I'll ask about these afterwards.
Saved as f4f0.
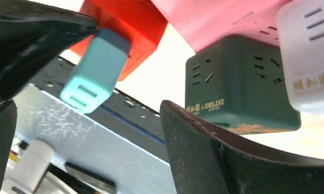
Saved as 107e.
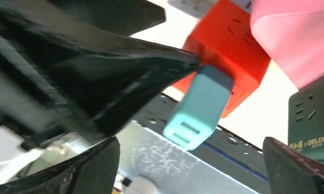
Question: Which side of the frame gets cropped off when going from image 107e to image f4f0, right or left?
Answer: Left

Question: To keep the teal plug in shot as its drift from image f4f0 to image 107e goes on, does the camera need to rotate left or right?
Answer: Right

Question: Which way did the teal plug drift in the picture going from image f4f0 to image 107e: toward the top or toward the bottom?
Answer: Toward the bottom

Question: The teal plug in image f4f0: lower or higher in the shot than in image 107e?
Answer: Higher

